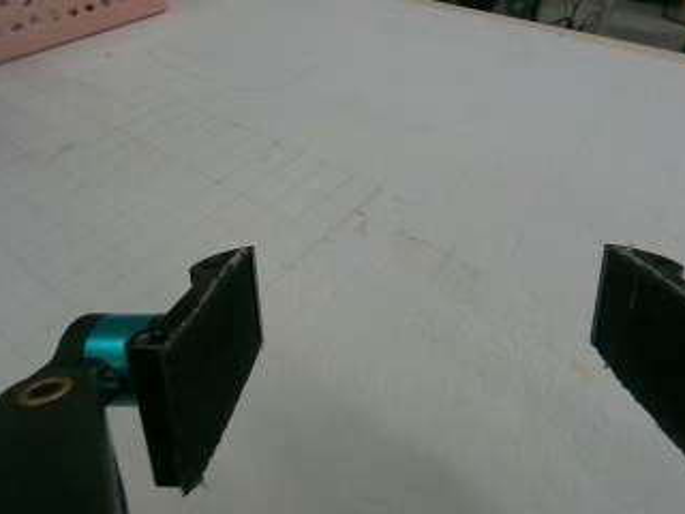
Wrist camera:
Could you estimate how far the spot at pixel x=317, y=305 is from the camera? 7.8 inches
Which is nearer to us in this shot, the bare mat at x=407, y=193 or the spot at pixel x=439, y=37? The bare mat at x=407, y=193
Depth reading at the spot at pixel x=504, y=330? 7.2 inches
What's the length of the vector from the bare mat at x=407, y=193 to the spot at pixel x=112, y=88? 9.8 inches
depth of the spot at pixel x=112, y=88 14.0 inches
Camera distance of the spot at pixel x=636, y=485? 5.4 inches
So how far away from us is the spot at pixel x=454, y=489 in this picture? 5.6 inches
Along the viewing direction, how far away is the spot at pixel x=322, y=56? 14.8 inches
